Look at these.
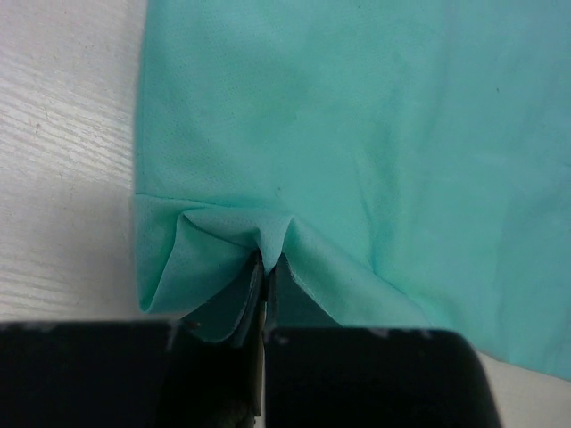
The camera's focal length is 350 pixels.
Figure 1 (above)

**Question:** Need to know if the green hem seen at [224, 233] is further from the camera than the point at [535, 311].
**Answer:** Nope

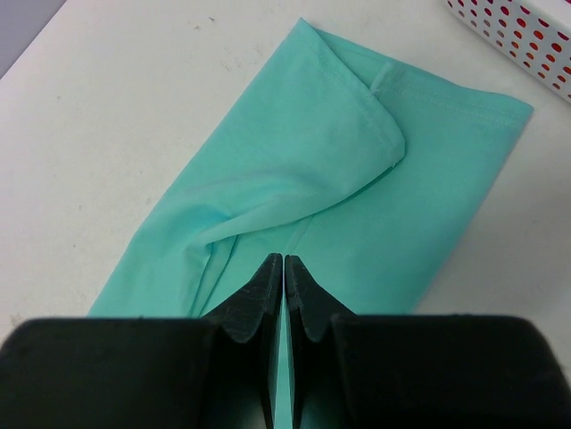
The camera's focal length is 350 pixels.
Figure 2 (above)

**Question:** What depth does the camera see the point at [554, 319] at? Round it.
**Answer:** 8 in

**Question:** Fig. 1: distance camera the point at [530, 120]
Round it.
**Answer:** 10 in

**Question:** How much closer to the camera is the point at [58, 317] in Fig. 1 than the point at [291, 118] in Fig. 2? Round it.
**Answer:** 6 in

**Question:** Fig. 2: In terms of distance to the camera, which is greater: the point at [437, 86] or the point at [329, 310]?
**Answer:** The point at [437, 86]

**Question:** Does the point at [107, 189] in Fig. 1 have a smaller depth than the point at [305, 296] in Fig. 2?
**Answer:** Nope

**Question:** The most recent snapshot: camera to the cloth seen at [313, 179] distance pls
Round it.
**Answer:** 11 in

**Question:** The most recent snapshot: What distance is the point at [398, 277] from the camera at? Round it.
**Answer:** 10 in

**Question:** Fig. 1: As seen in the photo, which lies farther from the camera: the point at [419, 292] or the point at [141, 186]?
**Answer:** The point at [419, 292]

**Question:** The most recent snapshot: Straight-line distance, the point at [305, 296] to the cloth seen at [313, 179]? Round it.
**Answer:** 7 in

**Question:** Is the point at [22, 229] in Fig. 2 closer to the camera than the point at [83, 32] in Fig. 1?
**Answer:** Nope

